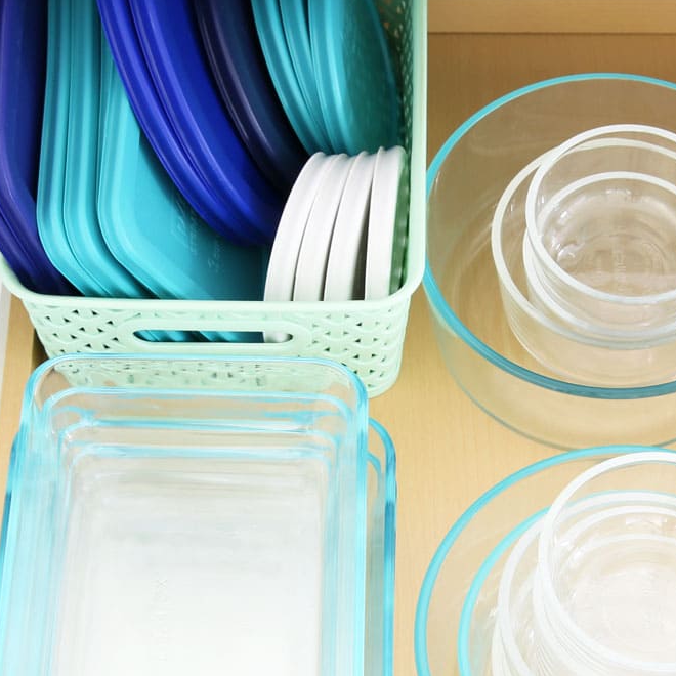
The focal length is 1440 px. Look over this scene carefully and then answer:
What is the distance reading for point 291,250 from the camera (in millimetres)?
762

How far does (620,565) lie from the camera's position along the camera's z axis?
0.76 meters

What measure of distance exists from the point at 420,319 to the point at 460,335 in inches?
2.8

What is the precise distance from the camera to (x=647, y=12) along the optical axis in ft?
3.18

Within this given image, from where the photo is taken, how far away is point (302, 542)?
0.77 m

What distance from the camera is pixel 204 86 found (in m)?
0.79

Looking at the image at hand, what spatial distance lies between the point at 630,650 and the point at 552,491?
0.33 ft

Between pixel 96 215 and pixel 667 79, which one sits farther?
pixel 667 79

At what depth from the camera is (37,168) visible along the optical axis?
2.58 ft

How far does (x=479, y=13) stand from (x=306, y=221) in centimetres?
28

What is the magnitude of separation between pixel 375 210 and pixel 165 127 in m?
0.12

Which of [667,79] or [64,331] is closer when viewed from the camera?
[64,331]

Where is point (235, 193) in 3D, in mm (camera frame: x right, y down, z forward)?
(-56, -78, 793)

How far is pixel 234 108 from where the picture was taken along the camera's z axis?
803 millimetres

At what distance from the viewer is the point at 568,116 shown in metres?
0.90

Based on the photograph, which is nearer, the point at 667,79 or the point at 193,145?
the point at 193,145

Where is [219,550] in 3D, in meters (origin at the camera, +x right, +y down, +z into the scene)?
(-0.06, 0.11, 0.77)

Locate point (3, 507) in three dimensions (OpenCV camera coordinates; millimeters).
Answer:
(-184, 94, 799)

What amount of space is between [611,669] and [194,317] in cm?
28

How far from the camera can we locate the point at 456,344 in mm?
848

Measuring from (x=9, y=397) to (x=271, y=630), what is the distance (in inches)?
8.7
